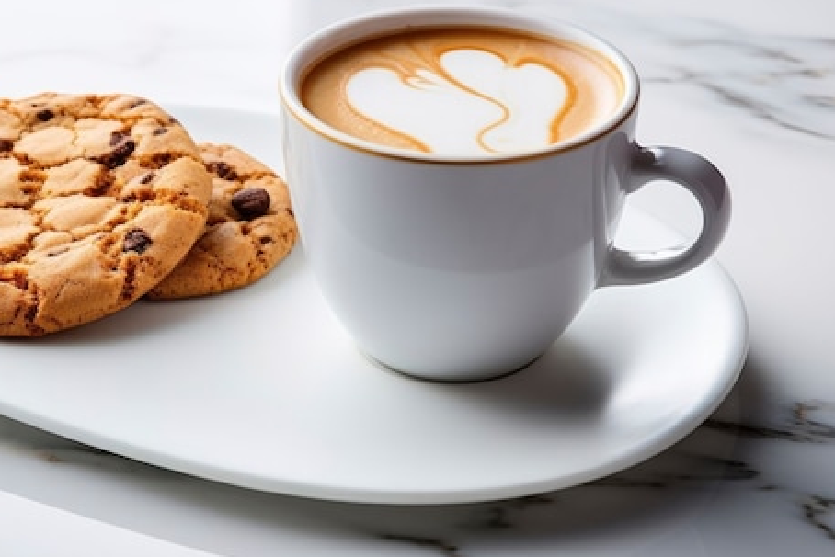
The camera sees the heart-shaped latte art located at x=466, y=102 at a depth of 54.1 centimetres.
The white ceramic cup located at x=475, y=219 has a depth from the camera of 50.9 centimetres.
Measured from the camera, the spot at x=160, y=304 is 56.8 centimetres away.
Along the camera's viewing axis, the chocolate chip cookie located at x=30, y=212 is 58.1 centimetres out.
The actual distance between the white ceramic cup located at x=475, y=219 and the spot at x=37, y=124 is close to 16.0 centimetres.
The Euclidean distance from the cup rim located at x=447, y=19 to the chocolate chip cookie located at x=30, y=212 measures 11.9 centimetres.
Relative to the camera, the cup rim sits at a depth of 57.3 centimetres.
